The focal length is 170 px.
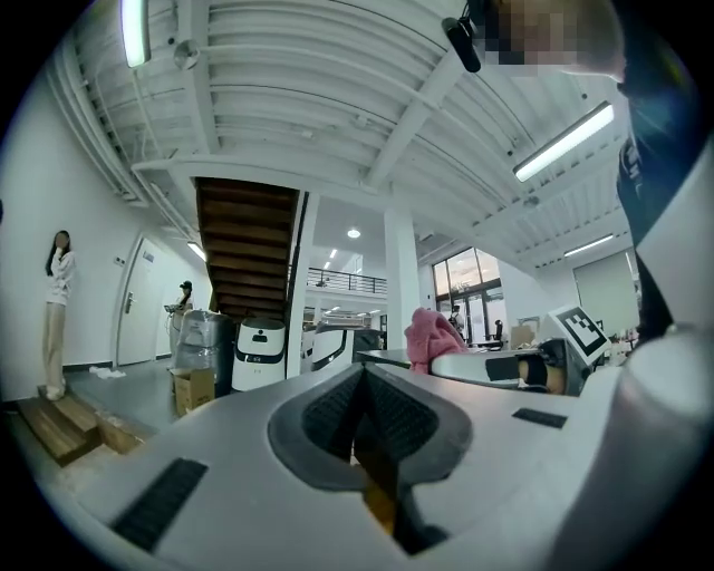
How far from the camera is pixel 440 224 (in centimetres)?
212.5

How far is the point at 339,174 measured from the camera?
5.061 feet

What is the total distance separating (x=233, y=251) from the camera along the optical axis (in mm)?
2028

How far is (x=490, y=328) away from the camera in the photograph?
502.4cm

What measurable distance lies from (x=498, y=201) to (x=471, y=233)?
0.640 meters

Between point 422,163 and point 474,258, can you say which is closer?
point 422,163

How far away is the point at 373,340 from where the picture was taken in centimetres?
171.3

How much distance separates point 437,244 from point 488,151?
612.7 centimetres

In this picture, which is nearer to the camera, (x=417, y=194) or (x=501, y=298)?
(x=417, y=194)

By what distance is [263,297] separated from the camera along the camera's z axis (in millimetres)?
2609

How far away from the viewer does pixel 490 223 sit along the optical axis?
2.153 m

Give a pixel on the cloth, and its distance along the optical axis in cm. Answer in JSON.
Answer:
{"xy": [431, 339], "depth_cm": 16.1}

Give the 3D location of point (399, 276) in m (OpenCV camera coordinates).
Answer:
(0.359, -0.046, 1.504)

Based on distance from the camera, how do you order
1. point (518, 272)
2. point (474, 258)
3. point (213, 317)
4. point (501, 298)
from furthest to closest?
point (474, 258)
point (501, 298)
point (518, 272)
point (213, 317)

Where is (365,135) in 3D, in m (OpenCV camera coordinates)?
(0.047, -1.334, 1.263)

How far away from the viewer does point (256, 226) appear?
2.010 m

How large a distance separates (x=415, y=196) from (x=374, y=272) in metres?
5.903

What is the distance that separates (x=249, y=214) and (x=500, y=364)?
7.982ft
